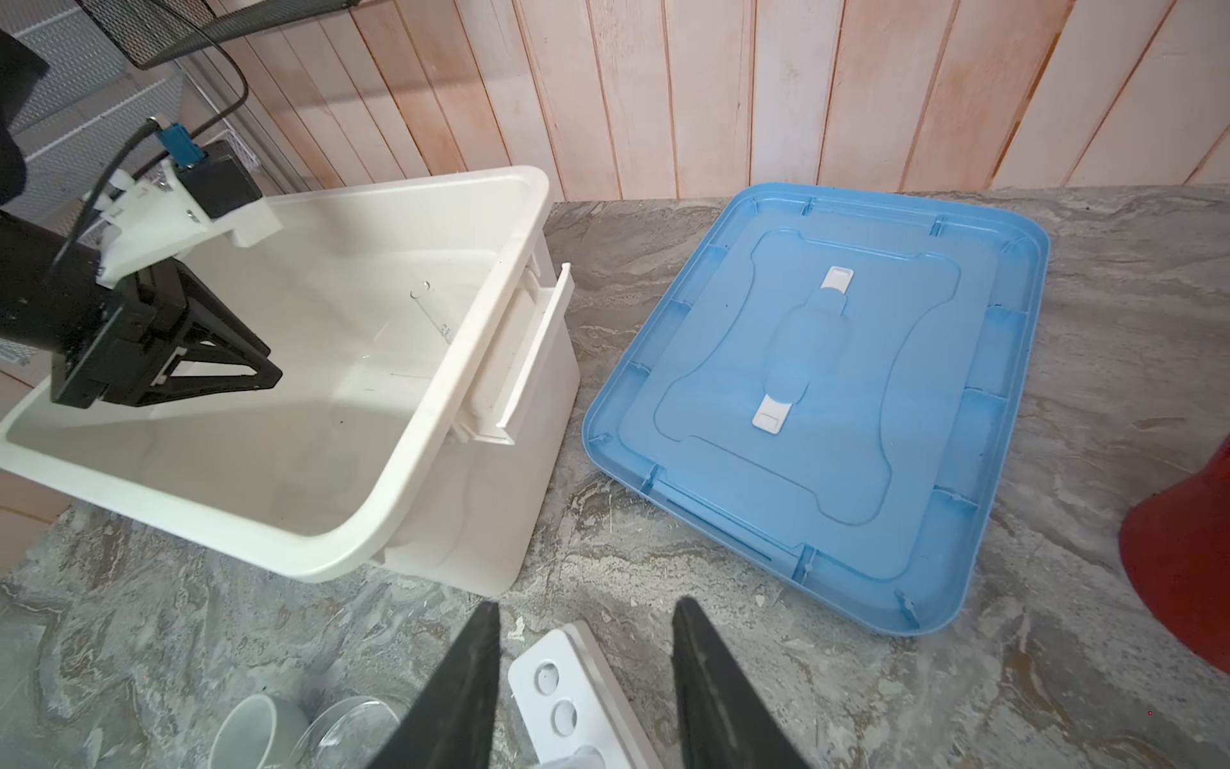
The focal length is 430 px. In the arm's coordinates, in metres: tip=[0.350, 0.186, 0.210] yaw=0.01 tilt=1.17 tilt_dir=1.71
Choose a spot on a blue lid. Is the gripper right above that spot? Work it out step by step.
Blue lid: pixel (804, 407)
Spot straight below the gripper: (679, 698)
Offset right in the image ≈ 0.115 m
Offset up in the image ≈ 0.157 m
Image right, in the arm's axes = (cos(yaw), sin(yaw)) = (cos(0.01), sin(0.01)) = (1.000, 0.010)
Image up, in the arm's axes = (-sin(yaw), cos(yaw)) = (-0.010, 1.000)
Move = offset right · image right + offset up · image up = 0.115 · (1.000, 0.010) + 0.157 · (-0.010, 1.000) = (0.113, 0.158) m
Goal = tip + move = (0.350, 0.186) + (0.113, 0.158) = (0.463, 0.344) m
Distance to move = √(0.113² + 0.158²) = 0.194 m
Lined up (within 0.02 m)? 0.194 ≥ 0.02, so no
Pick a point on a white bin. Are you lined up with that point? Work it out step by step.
White bin: pixel (305, 450)
Spot straight below the gripper: (679, 698)
Offset right in the image ≈ -0.342 m
Offset up in the image ≈ 0.202 m
Image right, in the arm's axes = (cos(yaw), sin(yaw)) = (cos(0.01), sin(0.01)) = (1.000, 0.010)
Image up, in the arm's axes = (-sin(yaw), cos(yaw)) = (-0.010, 1.000)
Move = offset right · image right + offset up · image up = -0.342 · (1.000, 0.010) + 0.202 · (-0.010, 1.000) = (-0.344, 0.199) m
Goal = tip + move = (0.350, 0.186) + (-0.344, 0.199) = (0.006, 0.385) m
Distance to move = √((-0.344)² + 0.199²) = 0.397 m
Lined up (within 0.02 m)? 0.397 ≥ 0.02, so no
